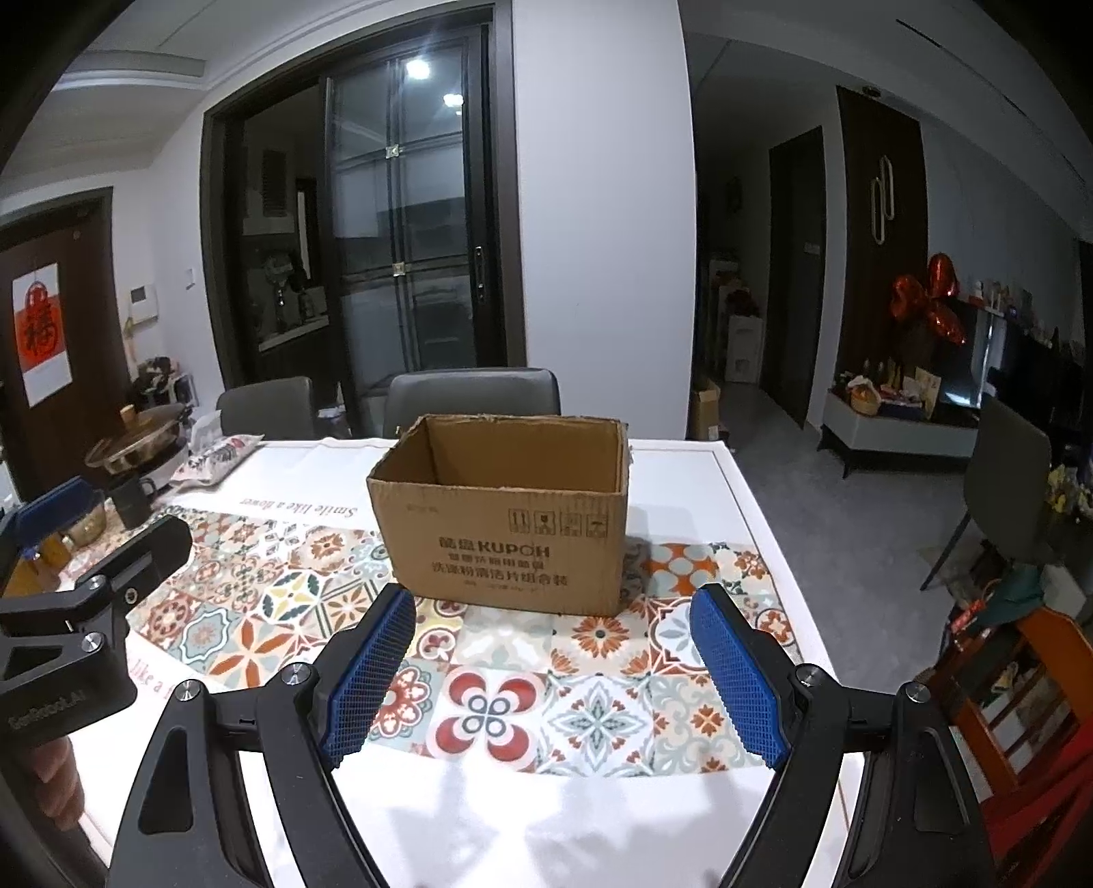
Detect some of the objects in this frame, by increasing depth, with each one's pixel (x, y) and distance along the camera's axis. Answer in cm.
patterned table runner: [628, 693]; 32.1 cm
brown cardboard box: [529, 514]; 34.1 cm
white plastic snack bag: [207, 467]; 64.1 cm
dark gray chair: [502, 391]; 80.9 cm
dark gray chair: [284, 409]; 90.8 cm
brown cardboard box: [704, 422]; 153.4 cm
wicker basket: [863, 401]; 173.2 cm

